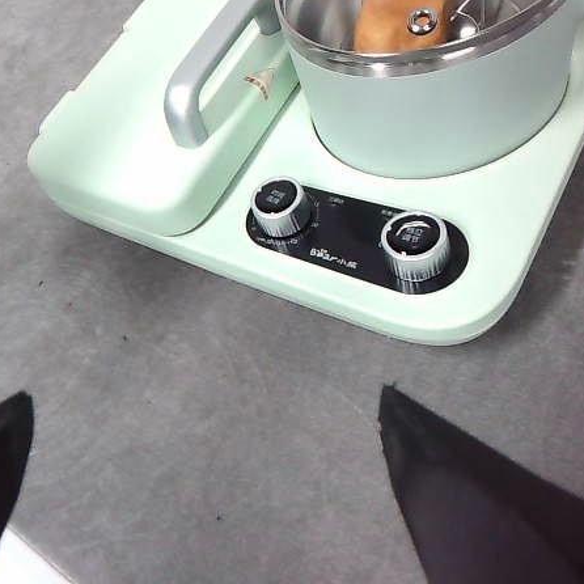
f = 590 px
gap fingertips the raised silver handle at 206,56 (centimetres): 30.2
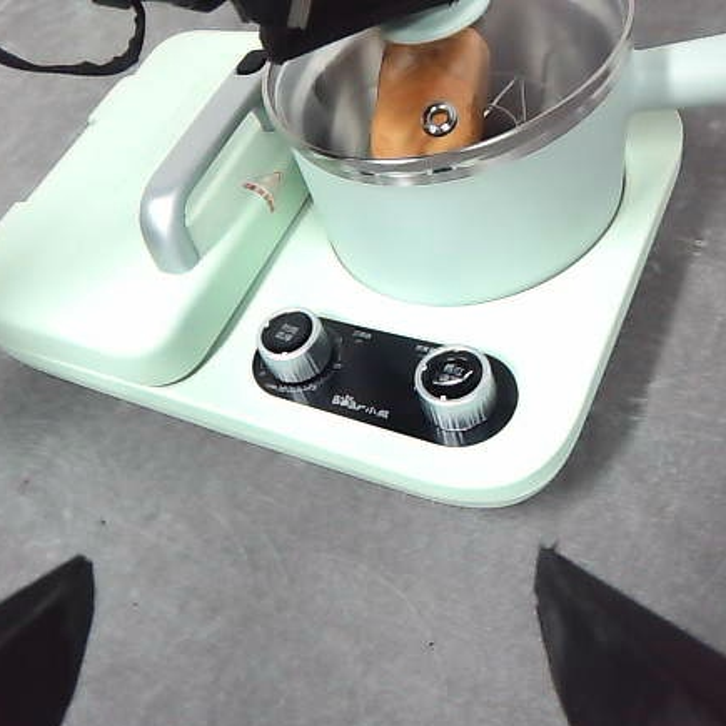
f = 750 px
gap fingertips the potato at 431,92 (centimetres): 26.4
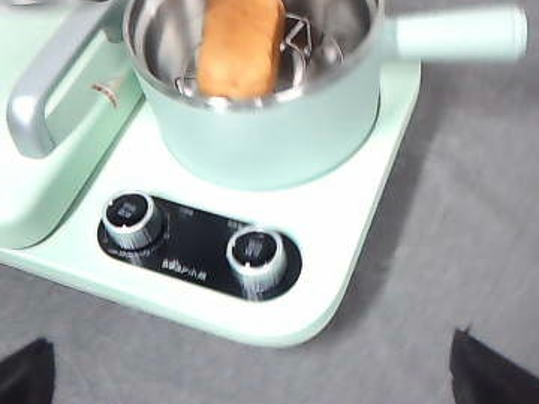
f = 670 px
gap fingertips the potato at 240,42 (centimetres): 29.6
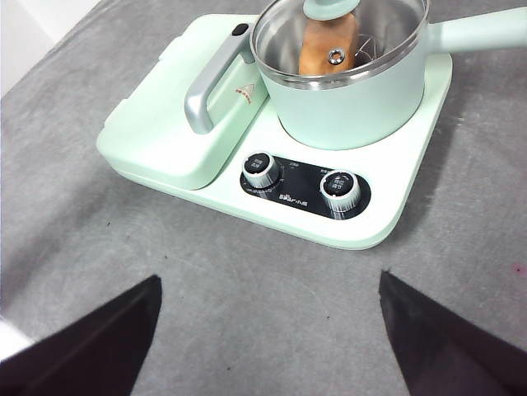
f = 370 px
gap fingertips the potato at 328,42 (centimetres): 26.8
